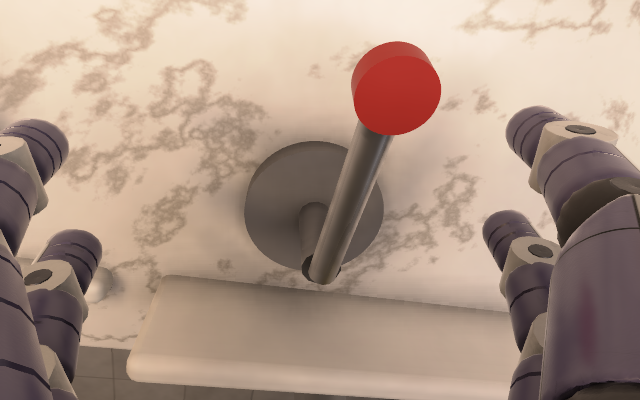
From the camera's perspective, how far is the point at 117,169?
29.9cm

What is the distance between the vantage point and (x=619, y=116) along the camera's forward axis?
30.9cm

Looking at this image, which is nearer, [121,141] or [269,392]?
[121,141]

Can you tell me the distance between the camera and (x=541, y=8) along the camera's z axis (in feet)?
0.874

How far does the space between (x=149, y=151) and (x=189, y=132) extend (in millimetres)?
35

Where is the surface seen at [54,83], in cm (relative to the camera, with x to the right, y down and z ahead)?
(-18.0, -7.9, 26.6)

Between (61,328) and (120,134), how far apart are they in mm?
175

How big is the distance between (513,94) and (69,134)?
0.328 metres

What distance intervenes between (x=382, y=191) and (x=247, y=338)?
6.29 inches

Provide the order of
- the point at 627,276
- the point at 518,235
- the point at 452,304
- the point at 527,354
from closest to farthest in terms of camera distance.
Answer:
1. the point at 627,276
2. the point at 527,354
3. the point at 518,235
4. the point at 452,304

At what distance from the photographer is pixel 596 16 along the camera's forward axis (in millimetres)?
272

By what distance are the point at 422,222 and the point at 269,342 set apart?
0.163 meters

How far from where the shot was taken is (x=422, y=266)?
1.206 feet

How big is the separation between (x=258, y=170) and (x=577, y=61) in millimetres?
248

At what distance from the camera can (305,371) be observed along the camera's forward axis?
0.292 metres

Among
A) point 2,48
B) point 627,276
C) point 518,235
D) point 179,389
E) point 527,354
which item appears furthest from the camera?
point 179,389

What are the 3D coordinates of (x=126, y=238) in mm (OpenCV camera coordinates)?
(-162, 32, 329)

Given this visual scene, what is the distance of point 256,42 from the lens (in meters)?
0.263

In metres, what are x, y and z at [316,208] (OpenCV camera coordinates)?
(-0.003, 0.006, 0.294)

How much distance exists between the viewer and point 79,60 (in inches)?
10.24

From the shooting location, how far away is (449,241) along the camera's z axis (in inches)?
14.01

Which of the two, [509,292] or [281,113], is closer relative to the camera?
[509,292]

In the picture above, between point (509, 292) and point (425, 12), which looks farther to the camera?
point (425, 12)
